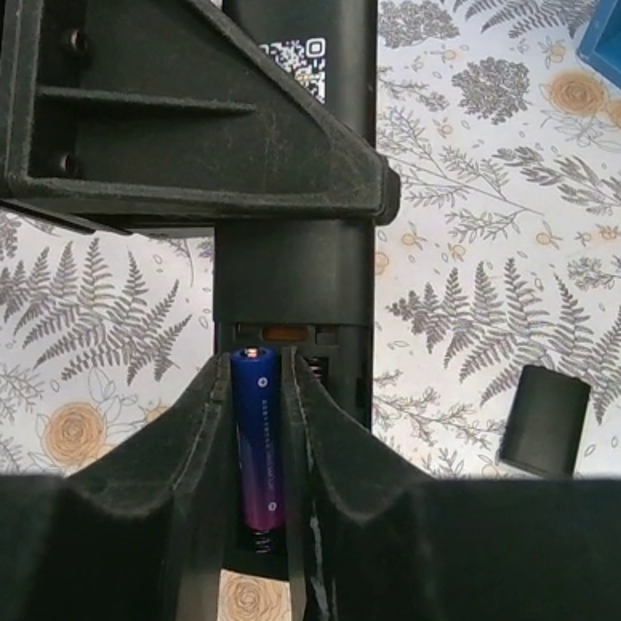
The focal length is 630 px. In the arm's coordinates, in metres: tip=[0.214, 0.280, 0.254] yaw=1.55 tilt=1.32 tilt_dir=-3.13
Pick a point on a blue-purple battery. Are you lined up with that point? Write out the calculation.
Blue-purple battery: pixel (258, 450)
Where the gripper would land, going straight down: (257, 371)
Offset right in the picture ≈ 0.001 m
Offset up in the picture ≈ -0.020 m
Picture right, in the arm's axes = (cos(yaw), sin(yaw)) = (cos(1.55), sin(1.55)) = (0.021, 1.000)
Picture up, in the arm's axes = (-sin(yaw), cos(yaw)) = (-1.000, 0.021)
Move = offset right × picture right + offset up × picture up = 0.001 × (0.021, 1.000) + (-0.020) × (-1.000, 0.021) = (0.020, 0.001) m
New position = tip + move = (0.214, 0.280) + (0.020, 0.001) = (0.234, 0.281) m
Distance to move = √(0.020² + 0.001²) = 0.02002 m
Lined up (within 0.02 m)? 0.02002 ≥ 0.02, so no
